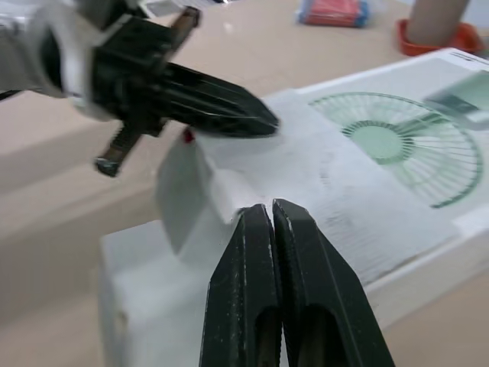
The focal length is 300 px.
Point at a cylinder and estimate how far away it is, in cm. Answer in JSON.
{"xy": [433, 23], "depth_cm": 39.0}
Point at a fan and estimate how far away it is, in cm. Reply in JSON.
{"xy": [415, 141], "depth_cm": 15.5}
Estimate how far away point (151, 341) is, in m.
0.17
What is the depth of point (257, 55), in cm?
42.1
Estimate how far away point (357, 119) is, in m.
0.17
